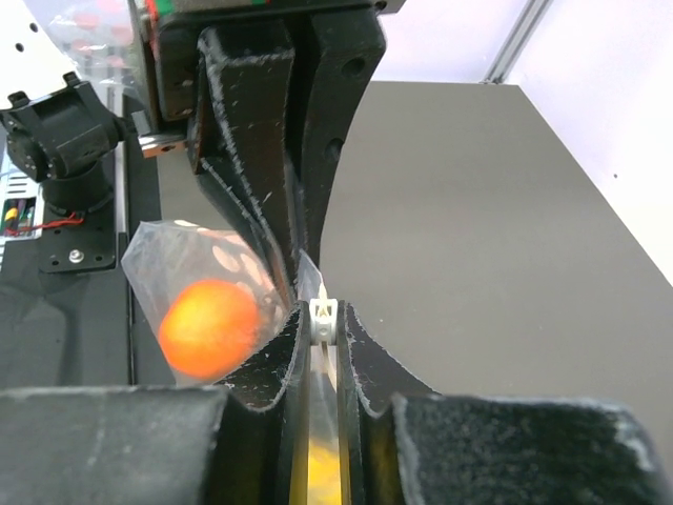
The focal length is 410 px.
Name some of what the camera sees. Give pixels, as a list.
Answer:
- orange ball (208, 327)

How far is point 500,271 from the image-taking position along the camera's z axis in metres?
0.56

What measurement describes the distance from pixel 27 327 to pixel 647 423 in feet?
2.20

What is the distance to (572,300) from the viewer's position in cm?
55.5

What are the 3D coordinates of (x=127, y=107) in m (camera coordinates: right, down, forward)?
(-0.293, -0.208, 0.574)

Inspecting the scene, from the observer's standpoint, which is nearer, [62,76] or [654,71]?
[62,76]

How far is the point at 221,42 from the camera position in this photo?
100mm

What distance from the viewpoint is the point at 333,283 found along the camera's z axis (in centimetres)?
48.9

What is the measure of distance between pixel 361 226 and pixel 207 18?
1.486 feet

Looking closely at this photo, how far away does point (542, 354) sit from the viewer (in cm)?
49.6

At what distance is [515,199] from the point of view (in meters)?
0.65

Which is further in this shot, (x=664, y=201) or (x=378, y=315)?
(x=664, y=201)

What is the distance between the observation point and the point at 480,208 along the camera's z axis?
61.4 cm

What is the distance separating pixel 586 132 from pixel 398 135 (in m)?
0.35

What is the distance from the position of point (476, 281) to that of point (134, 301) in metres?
0.41

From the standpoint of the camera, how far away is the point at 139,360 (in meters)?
0.40

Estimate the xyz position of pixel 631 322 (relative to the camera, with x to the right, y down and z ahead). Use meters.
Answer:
(0.402, 0.090, 0.555)

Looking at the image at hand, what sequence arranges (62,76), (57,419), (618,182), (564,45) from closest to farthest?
(57,419) < (62,76) < (618,182) < (564,45)
